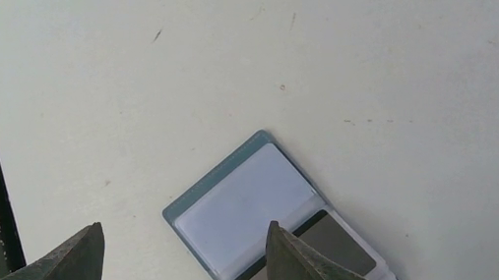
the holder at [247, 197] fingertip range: 6.9 in
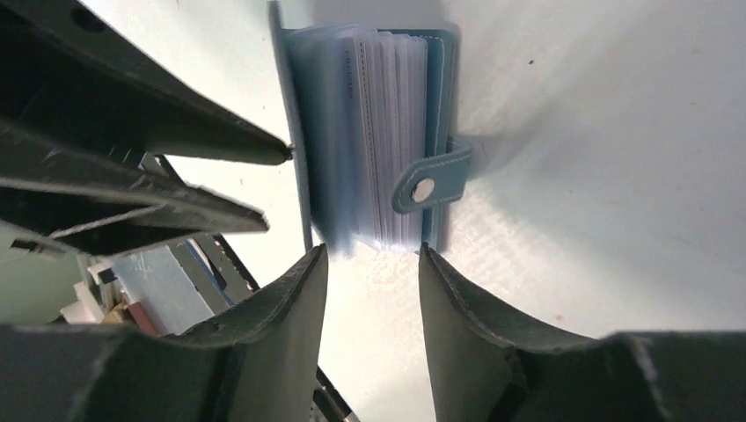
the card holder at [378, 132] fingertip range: 1.9 in
